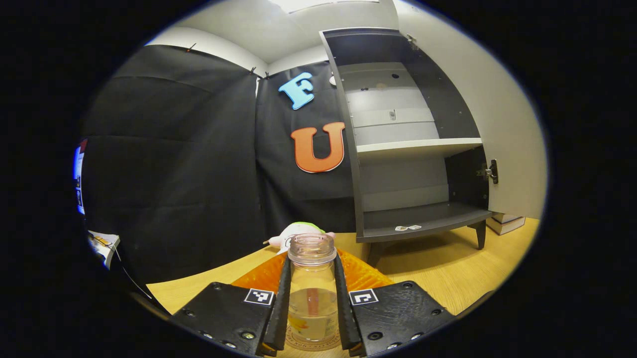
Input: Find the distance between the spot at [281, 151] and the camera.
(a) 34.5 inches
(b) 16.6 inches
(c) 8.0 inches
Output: a
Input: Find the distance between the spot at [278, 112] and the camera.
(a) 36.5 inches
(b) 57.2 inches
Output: a
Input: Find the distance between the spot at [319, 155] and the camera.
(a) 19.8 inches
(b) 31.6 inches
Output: b
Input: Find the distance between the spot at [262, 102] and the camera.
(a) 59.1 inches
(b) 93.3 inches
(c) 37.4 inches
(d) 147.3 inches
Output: c
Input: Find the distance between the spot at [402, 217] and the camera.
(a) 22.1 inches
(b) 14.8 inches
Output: b
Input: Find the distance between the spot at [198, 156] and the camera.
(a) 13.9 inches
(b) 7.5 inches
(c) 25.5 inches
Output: c
